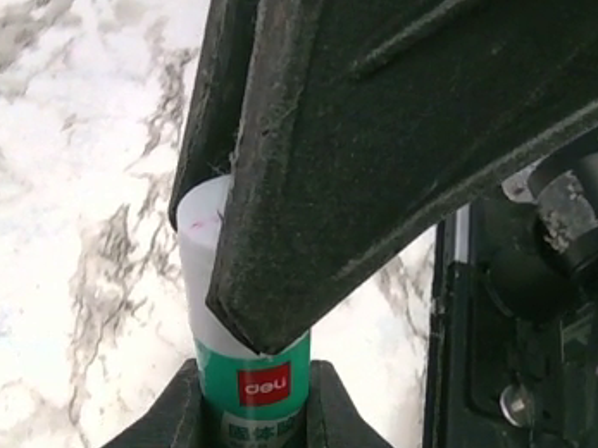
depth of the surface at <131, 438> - 9.5 cm
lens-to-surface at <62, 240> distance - 38.3 cm
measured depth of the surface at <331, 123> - 8.5 cm
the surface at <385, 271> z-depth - 45.4 cm
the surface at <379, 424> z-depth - 39.0 cm
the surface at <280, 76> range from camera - 8.1 cm
